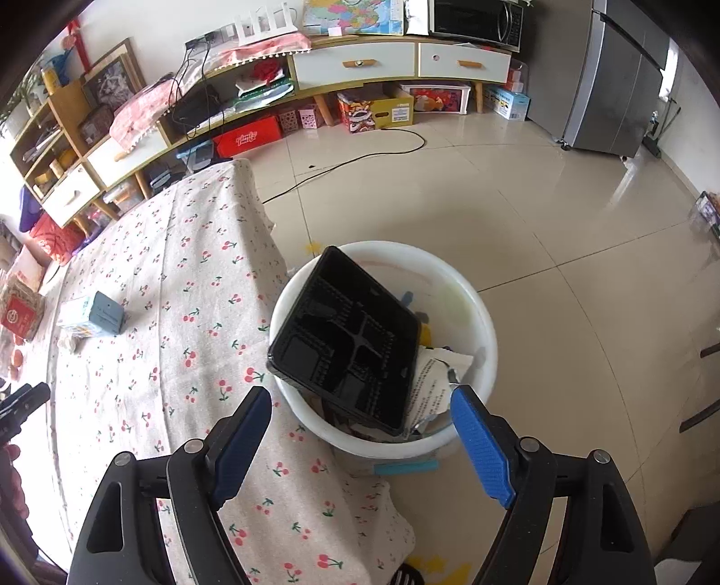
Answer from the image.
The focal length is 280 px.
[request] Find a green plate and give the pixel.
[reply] I don't see a green plate.
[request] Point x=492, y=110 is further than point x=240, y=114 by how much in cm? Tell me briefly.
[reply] Estimated 29.2 cm.
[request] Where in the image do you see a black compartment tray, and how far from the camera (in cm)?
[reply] x=347, y=338, 20.0 cm
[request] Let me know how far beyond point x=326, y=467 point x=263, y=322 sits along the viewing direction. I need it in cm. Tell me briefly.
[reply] I'd say 4.2 cm.
